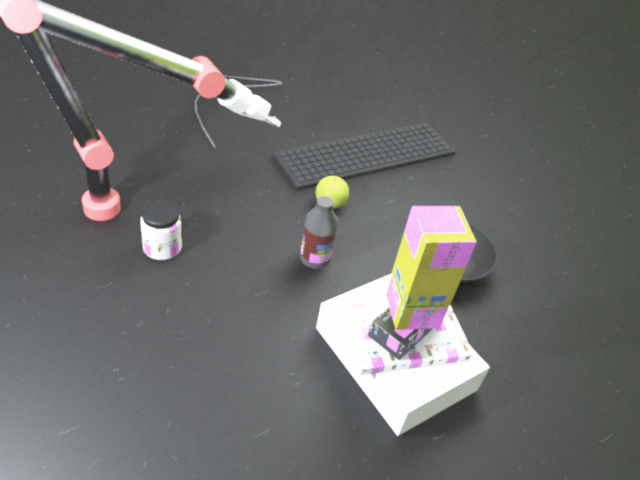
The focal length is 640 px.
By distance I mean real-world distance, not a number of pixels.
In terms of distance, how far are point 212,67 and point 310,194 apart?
1.213ft

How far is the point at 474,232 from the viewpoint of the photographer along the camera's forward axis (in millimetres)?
1317

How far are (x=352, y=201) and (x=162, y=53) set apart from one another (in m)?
0.517

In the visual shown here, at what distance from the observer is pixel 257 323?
1.124 meters

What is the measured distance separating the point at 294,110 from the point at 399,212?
428 millimetres

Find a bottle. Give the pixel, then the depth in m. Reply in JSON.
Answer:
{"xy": [319, 234], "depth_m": 1.174}

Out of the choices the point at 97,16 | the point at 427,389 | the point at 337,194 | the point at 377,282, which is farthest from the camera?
the point at 97,16

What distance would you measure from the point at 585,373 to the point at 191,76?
0.878 metres

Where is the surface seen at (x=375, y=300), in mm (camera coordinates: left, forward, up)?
(-96, 1105, -105)

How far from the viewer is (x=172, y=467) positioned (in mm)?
919

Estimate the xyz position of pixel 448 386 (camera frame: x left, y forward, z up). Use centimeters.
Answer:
(-20.1, 99.7, -22.9)

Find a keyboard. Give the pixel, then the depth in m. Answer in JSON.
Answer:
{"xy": [362, 154], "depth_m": 1.496}

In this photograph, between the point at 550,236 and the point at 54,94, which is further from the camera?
the point at 550,236

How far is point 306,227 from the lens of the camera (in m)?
1.186

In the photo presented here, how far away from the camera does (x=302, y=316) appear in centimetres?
114.8

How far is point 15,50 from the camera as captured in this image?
5.421 feet

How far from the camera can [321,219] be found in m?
1.162

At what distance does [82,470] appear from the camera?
89.9cm

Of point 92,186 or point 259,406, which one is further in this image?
point 92,186
